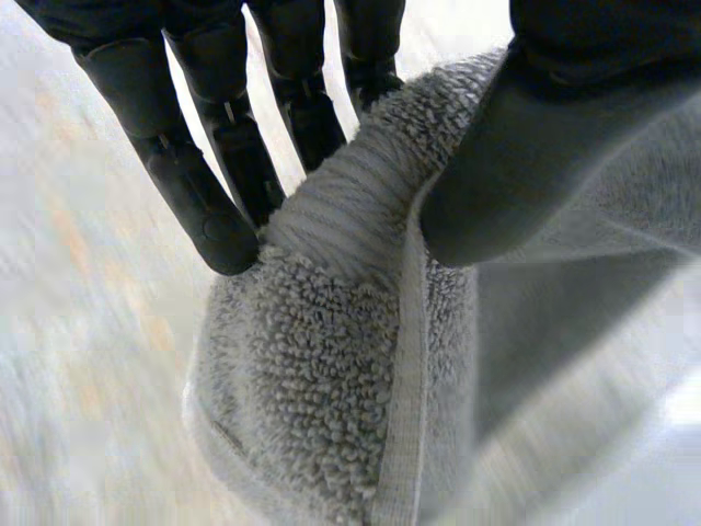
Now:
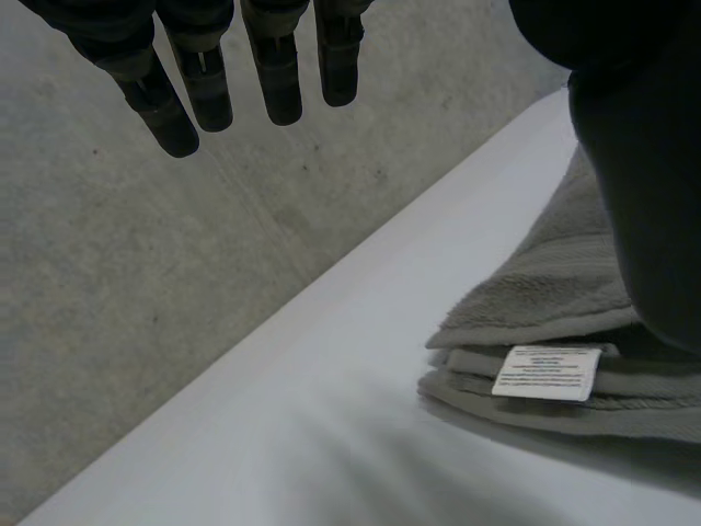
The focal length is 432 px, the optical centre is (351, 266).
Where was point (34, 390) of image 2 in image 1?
out of view
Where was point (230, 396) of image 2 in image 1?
out of view
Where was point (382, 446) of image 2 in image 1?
out of view
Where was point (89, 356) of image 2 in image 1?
out of view
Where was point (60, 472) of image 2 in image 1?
out of view
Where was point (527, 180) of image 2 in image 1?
out of view
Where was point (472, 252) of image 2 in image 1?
out of view
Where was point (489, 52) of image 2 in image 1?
out of view
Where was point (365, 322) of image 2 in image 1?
out of view
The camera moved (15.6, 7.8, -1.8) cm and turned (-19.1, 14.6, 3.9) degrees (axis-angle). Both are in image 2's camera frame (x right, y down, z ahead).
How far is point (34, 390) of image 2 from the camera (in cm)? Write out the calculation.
Same point in image 1: out of view, so can't triangulate
Estimated depth ≈ 51.7 cm
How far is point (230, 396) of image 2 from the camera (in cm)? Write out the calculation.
Same point in image 1: out of view, so can't triangulate
Estimated depth ≈ 48.6 cm
